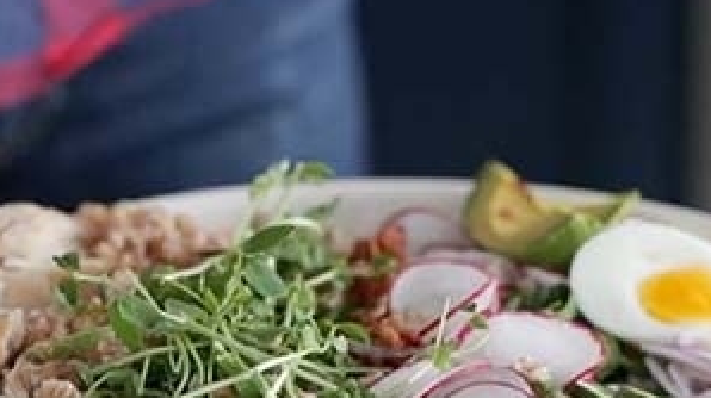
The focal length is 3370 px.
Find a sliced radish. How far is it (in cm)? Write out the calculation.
Position in the image: (538, 344)
Edges: (464, 334), (604, 356)
Size in the image = √((604 - 464)² + (356 - 334)²) = 142 px
Actual size ≈ 3.8 cm
Depth = focal length · actual size / size in the image = 3370 · 3.8 / 142 = 90.2 cm
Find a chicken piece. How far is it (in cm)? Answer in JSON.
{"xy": [20, 237], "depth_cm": 94.2}
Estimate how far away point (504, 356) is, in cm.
89.9
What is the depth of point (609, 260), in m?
0.94
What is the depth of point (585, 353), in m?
0.90
